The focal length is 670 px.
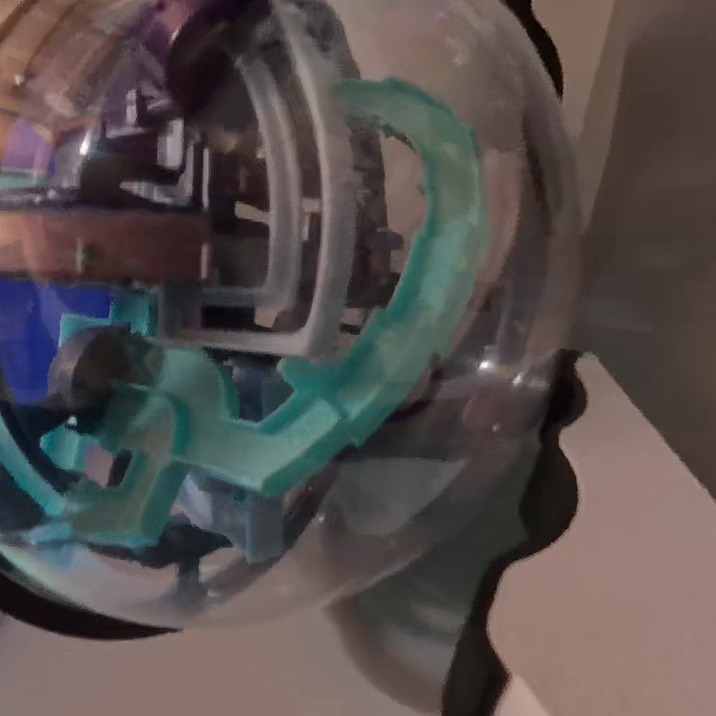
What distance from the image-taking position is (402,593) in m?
0.19

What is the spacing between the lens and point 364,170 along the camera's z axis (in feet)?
0.33

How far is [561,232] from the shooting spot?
120mm

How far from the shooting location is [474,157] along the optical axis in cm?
10.9

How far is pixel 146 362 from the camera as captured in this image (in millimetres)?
90

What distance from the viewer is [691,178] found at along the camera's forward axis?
7.80 inches

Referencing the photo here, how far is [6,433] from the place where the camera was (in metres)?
0.09

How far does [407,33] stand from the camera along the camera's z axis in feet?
0.36

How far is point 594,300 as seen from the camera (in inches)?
7.73
